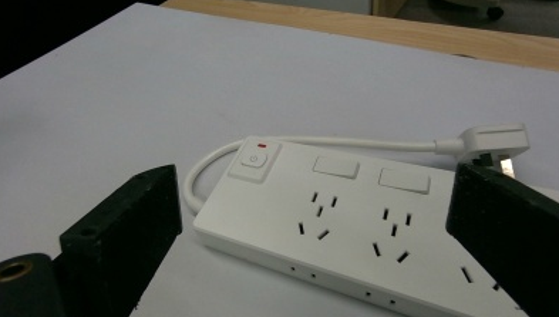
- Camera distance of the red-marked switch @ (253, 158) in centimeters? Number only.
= 22.5
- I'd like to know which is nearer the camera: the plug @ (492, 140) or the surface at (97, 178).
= plug @ (492, 140)
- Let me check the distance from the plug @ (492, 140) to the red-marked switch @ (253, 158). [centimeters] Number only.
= 15.8
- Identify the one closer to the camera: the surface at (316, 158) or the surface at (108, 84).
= surface at (316, 158)
